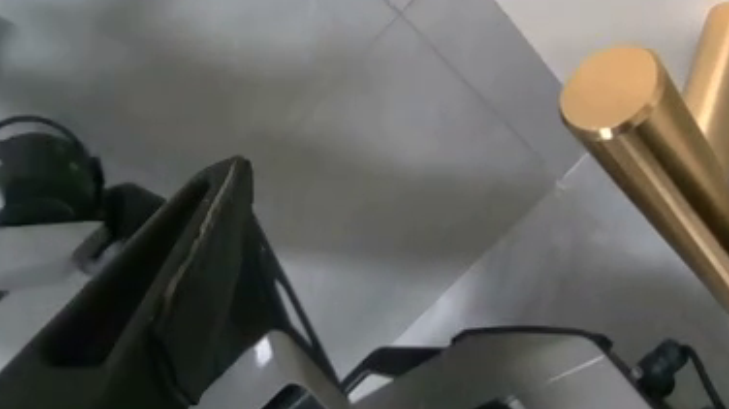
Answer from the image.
Question: When you look at this picture and think about how far things are from the camera, which would you say is nearer, the spot at pixel (615, 235) or the spot at pixel (392, 30)?
Answer: the spot at pixel (392, 30)

Question: ok so the spot at pixel (200, 84) and the spot at pixel (514, 252), which one is further away from the camera in this shot
Answer: the spot at pixel (514, 252)

Question: Need depth of the spot at pixel (196, 30) from the camera. Spell it out.
Answer: sixty-one centimetres

